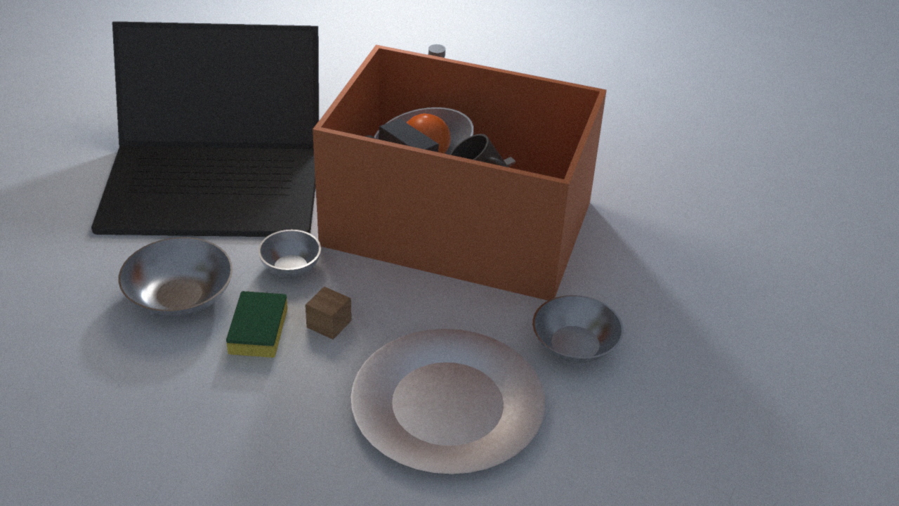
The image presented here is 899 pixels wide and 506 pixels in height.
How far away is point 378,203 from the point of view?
167.8 cm

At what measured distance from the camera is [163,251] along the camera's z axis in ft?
5.580

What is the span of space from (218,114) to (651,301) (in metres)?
0.797

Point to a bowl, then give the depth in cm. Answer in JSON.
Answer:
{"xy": [289, 253], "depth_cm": 174.5}

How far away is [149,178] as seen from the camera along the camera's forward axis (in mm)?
1867

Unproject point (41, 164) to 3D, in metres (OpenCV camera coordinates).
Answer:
(-0.691, -0.149, 1.906)

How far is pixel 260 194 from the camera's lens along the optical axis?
1.845 m

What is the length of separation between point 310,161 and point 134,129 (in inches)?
12.06

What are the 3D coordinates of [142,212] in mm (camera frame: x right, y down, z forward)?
(-490, -65, 1799)

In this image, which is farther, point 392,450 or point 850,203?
point 850,203

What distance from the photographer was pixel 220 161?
1.911 m

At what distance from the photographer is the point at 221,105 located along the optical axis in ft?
6.308

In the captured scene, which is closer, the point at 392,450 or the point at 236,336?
the point at 392,450

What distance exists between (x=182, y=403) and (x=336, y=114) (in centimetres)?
48.4

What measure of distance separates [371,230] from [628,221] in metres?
0.432

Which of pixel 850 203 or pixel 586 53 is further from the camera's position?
pixel 586 53

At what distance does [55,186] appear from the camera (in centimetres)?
186.2

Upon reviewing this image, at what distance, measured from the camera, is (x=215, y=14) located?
7.619 ft
